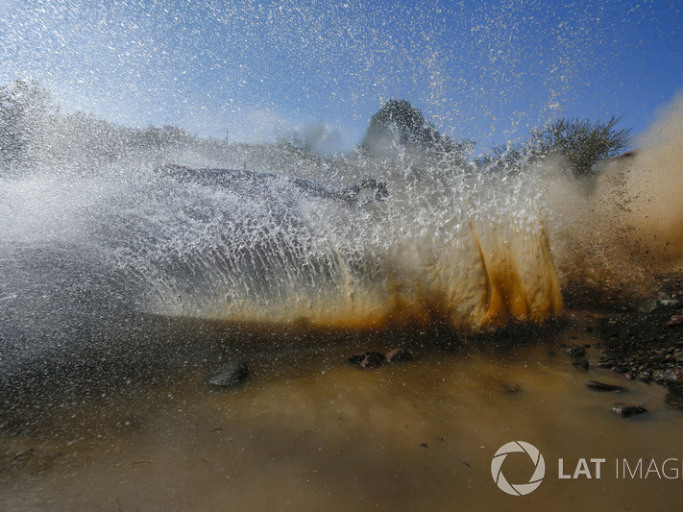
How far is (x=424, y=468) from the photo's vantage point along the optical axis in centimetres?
148

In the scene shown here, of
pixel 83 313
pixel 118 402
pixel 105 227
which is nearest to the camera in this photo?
pixel 118 402

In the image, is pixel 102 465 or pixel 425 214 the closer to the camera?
pixel 102 465

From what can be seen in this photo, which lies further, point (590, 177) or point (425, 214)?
point (590, 177)

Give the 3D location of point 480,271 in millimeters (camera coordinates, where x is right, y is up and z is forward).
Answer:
(1216, -134, 2990)

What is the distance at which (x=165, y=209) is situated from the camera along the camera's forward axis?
352 cm

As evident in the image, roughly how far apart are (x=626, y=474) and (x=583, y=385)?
0.90 m

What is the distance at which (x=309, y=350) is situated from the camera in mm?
2835

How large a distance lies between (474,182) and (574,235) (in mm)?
2901

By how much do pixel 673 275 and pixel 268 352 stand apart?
499 centimetres

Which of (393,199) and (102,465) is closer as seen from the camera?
(102,465)

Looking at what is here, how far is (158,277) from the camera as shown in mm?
3169

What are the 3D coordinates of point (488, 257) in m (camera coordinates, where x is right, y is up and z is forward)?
(1.34, -0.02, 3.11)

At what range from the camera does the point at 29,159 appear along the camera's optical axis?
4468 mm

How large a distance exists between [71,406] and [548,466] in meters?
2.55

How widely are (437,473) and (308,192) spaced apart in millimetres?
3288

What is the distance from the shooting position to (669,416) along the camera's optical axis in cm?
183

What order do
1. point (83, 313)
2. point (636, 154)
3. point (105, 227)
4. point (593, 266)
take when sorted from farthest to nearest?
point (636, 154) → point (593, 266) → point (105, 227) → point (83, 313)

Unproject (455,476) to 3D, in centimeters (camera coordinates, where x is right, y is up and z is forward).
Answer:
(47, -92, 142)

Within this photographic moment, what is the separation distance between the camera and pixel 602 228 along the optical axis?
5.23m

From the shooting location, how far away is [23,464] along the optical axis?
1553mm

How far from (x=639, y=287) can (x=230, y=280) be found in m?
4.49

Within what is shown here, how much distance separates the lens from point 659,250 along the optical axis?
5046 mm
